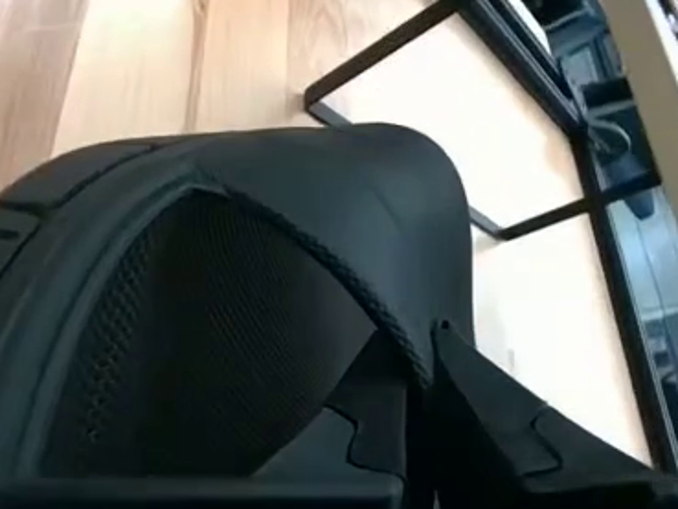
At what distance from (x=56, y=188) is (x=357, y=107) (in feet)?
0.814

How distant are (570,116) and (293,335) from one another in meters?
0.592

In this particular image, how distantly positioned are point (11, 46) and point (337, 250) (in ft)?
0.459

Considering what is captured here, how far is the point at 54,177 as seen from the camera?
9.0 cm

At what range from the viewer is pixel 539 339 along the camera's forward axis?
411 mm

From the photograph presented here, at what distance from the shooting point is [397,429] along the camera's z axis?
6.7 cm

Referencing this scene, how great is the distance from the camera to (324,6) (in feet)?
1.081

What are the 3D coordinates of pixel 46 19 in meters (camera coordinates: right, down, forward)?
(-0.091, -0.073, 0.186)

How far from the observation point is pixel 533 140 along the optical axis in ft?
1.836

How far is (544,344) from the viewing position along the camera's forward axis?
0.417m

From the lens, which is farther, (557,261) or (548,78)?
(548,78)

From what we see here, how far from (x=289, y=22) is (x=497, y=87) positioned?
28.8 centimetres

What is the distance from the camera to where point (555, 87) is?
0.610 meters

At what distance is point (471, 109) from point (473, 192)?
8.7cm

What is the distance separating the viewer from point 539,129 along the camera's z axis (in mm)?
592

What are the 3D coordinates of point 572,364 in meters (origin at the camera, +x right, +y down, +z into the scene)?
(0.178, 0.084, 0.446)

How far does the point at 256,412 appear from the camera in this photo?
12.7 cm

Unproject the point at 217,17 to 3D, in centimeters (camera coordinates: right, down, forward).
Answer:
(-5.1, -10.1, 25.3)

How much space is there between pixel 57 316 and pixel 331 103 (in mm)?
241

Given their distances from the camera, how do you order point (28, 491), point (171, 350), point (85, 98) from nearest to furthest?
1. point (28, 491)
2. point (171, 350)
3. point (85, 98)

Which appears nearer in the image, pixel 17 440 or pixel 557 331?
pixel 17 440

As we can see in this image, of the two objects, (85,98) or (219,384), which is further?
(85,98)

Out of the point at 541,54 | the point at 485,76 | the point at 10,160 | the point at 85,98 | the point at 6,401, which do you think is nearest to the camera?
the point at 6,401
